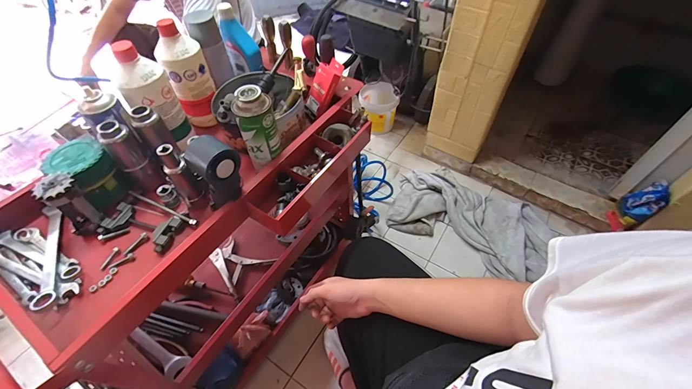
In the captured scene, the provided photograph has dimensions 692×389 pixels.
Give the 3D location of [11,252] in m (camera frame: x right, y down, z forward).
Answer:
(-0.575, 0.099, 0.543)

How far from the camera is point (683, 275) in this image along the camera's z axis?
0.198 m

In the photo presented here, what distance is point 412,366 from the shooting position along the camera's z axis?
0.468 metres

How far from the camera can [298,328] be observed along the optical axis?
1.100 metres

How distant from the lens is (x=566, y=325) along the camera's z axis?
23.5 centimetres

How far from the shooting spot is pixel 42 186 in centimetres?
50.2

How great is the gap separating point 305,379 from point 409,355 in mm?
611

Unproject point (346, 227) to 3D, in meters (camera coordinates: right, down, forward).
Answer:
(0.001, 0.124, 1.195)

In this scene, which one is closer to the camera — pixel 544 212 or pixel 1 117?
pixel 544 212

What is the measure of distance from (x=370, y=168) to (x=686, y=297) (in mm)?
1263

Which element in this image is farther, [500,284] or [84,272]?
[84,272]

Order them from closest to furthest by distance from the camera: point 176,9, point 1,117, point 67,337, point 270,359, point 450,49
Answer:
point 67,337, point 270,359, point 450,49, point 176,9, point 1,117

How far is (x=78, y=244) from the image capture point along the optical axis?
1.849 ft

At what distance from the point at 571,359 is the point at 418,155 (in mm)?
1489

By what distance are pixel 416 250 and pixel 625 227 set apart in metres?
0.834

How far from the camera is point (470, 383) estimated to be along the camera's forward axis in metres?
0.306

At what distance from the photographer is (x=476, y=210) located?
4.424ft

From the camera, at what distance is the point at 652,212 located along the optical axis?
1.185 metres

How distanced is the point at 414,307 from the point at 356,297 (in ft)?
0.336

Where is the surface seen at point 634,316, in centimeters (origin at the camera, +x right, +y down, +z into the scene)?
(19.1, 8.1, 20.9)

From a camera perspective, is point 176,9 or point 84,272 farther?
point 176,9

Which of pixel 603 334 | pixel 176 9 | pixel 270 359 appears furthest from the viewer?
pixel 176 9

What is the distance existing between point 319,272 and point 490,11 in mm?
1034
